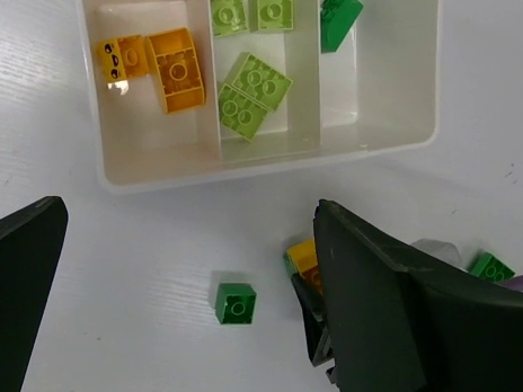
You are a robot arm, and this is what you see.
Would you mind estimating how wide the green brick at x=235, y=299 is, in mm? 37 mm
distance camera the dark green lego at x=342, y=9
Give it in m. 0.375 m
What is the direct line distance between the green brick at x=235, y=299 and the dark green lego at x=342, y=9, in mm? 277 mm
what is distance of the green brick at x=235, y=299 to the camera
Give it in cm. 41.6 cm
